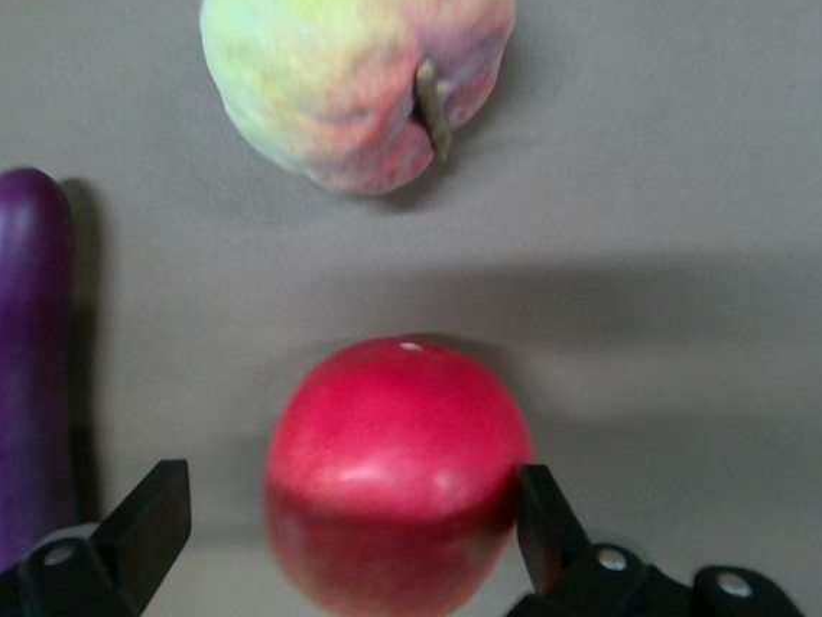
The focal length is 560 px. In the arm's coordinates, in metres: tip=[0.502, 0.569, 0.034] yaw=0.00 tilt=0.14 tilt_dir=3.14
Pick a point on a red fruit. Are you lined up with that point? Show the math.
Red fruit: pixel (400, 473)
Spot straight below the gripper: (358, 475)
Error right in the picture ≈ 0.016 m
Error up in the picture ≈ 0.015 m
Picture right, in the arm's axes = (cos(yaw), sin(yaw)) = (cos(0.00), sin(0.00)) = (1.000, 0.000)
Picture up, in the arm's axes = (-sin(yaw), cos(yaw)) = (0.000, 1.000)
Move = error right * picture right + error up * picture up = 0.016 * (1.000, 0.000) + 0.015 * (0.000, 1.000) = (0.016, 0.015) m
New position = tip + move = (0.502, 0.569) + (0.016, 0.015) = (0.518, 0.584) m
Length of the move = sqrt(0.016^2 + 0.015^2) = 0.022 m
Lined up (within 0.02 m)? 0.022 >= 0.02, so no
